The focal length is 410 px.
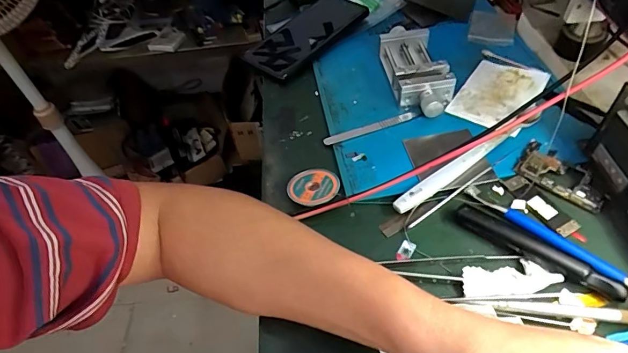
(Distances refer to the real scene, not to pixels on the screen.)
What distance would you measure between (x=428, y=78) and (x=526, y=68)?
12.0 cm

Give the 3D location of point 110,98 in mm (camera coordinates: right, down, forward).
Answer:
(-665, -256, 1355)

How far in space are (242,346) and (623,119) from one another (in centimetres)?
93.3

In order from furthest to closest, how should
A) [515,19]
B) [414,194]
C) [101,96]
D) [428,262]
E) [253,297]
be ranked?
[101,96] → [515,19] → [414,194] → [428,262] → [253,297]

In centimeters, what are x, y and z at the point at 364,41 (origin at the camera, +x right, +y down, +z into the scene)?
(6.2, -16.7, 51.3)

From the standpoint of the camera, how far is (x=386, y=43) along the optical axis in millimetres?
476

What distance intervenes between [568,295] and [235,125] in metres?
1.093

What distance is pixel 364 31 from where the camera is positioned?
0.522 meters

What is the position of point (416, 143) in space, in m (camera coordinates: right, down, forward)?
(0.100, -0.032, 0.407)

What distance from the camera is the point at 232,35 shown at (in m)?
0.984

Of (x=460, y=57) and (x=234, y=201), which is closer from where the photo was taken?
(x=234, y=201)

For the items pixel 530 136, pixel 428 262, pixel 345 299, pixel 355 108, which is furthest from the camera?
pixel 355 108

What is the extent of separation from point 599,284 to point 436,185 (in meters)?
0.135

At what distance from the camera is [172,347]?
3.449 feet

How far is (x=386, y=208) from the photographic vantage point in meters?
0.356

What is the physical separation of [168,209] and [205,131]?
109.4 centimetres

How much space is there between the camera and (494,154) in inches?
14.92

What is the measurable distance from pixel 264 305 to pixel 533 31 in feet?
1.409

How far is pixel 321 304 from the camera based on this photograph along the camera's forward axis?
0.819 ft

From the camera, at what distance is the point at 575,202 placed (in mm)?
345

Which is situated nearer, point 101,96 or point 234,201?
point 234,201

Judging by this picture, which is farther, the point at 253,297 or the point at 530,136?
the point at 530,136

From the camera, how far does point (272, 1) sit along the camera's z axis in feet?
1.897
